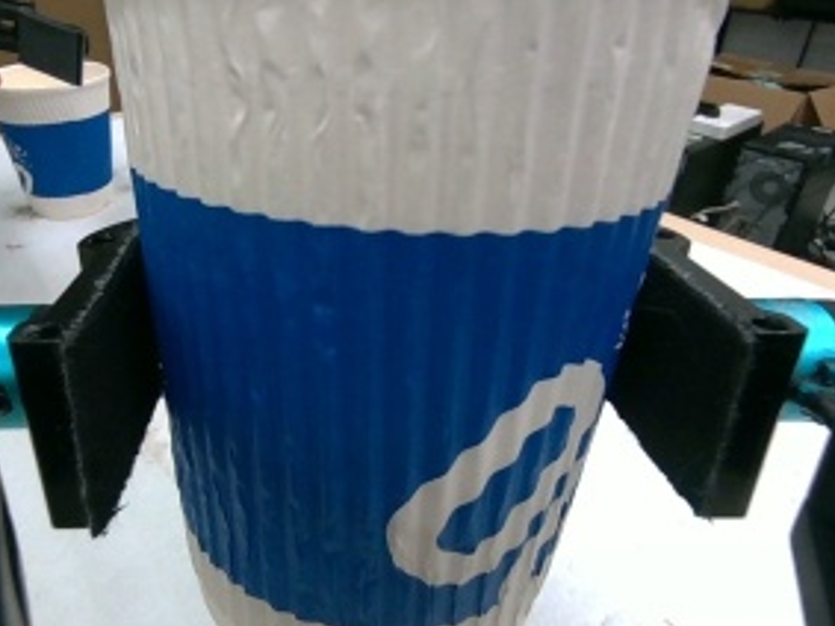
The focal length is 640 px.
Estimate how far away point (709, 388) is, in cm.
7.6
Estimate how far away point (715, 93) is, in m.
2.258
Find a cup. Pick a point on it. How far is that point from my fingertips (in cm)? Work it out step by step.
Where the fingertips would meet: pixel (375, 331), depth ≈ 11.2 cm
Cup: pixel (51, 113), depth ≈ 39.6 cm
Forward = object depth - fingertip depth = 39.6 - 11.2 = 28.4 cm
Right of the fingertips ≈ -17.8 cm
Down from the fingertips ≈ -11.8 cm
Total distance = √(forward² + right² + down²) = √(28.4² + (-17.8)² + (-11.8)²) = 35.5 cm
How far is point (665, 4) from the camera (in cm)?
5.5
